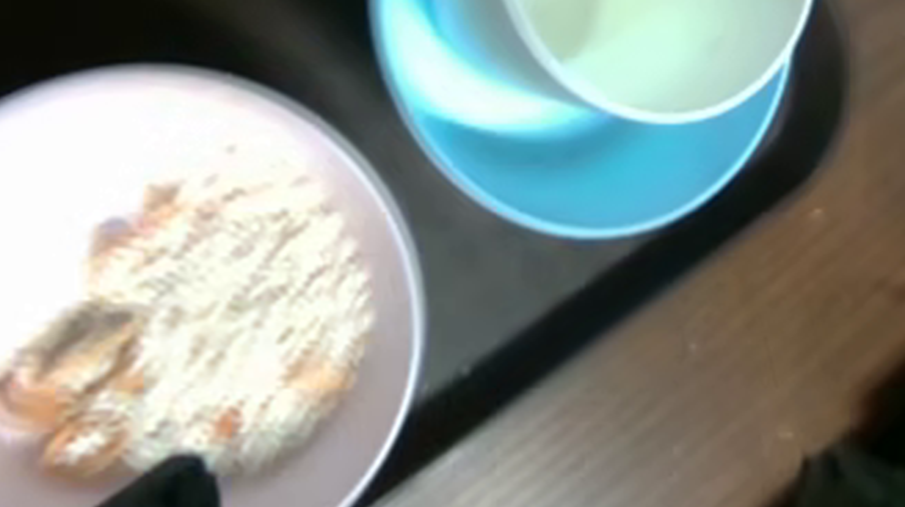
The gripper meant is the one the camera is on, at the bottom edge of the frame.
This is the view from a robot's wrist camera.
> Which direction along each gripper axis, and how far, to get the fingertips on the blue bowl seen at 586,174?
right: 0.024 m, down: 0.041 m and forward: 0.164 m
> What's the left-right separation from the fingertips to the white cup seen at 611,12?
right: 0.032 m
